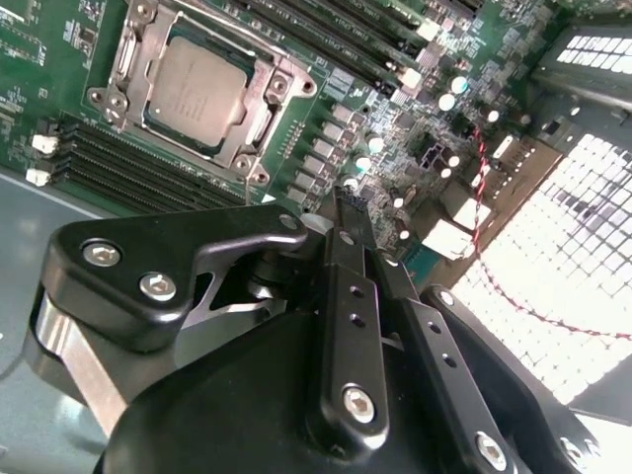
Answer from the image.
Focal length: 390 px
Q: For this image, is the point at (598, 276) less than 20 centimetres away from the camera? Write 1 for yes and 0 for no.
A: 1
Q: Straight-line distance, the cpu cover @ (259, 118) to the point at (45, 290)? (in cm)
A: about 14.7 centimetres
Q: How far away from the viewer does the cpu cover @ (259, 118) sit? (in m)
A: about 0.199 metres
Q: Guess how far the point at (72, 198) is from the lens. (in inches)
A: about 8.9 inches
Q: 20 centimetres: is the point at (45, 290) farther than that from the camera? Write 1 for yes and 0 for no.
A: 0
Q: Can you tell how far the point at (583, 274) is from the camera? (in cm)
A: about 14.6 centimetres
